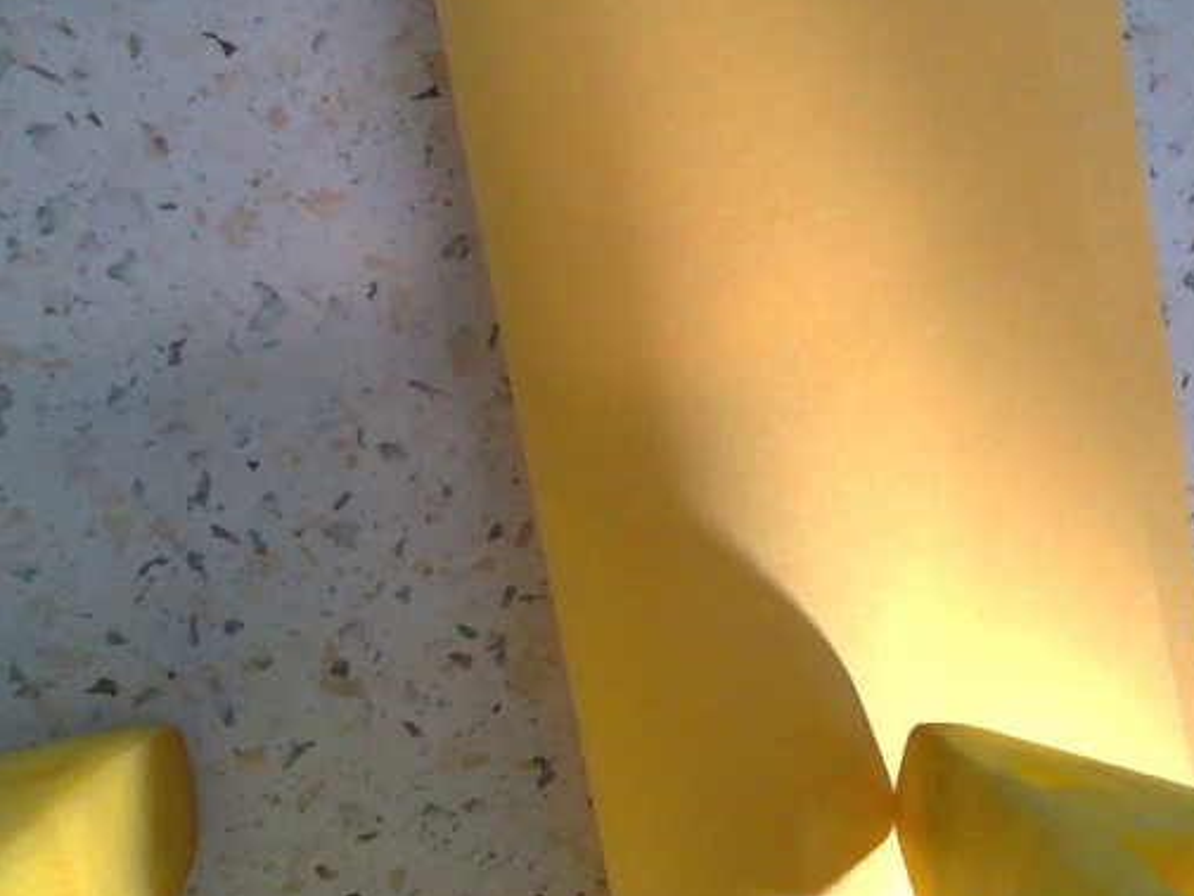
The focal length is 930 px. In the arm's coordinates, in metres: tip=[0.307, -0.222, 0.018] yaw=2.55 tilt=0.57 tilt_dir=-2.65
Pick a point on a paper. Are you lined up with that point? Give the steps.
Paper: at (813, 342)
Spot straight below the gripper: (517, 744)
Gap right in the image ≈ 0.031 m
Gap up in the image ≈ 0.044 m
Image right, in the arm's axes = (cos(yaw), sin(yaw)) = (cos(2.55), sin(2.55)) = (-0.830, 0.558)
Image up, in the arm's axes = (-sin(yaw), cos(yaw)) = (-0.558, -0.830)
Move = gap right · image right + gap up · image up = 0.031 · (-0.830, 0.558) + 0.044 · (-0.558, -0.830) = (-0.050, -0.019) m
Target = tip + move = (0.307, -0.222) + (-0.050, -0.019) = (0.257, -0.241) m
Length of the move = √((-0.050)² + (-0.019)²) = 0.053 m
Lined up (within 0.02 m)? 0.053 ≥ 0.02, so no
